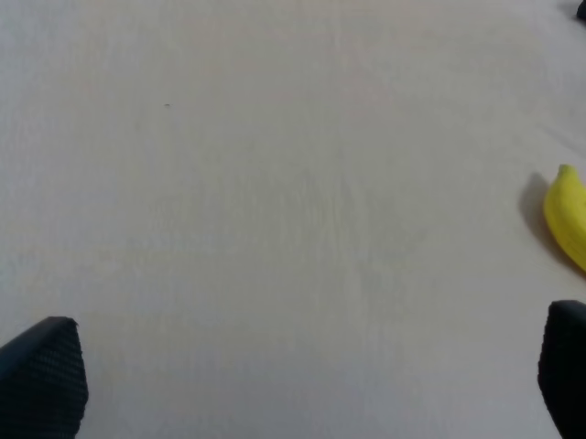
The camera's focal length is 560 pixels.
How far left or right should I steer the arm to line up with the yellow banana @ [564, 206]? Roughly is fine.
right by 7 inches
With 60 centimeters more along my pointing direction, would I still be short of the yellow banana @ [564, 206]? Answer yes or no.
no
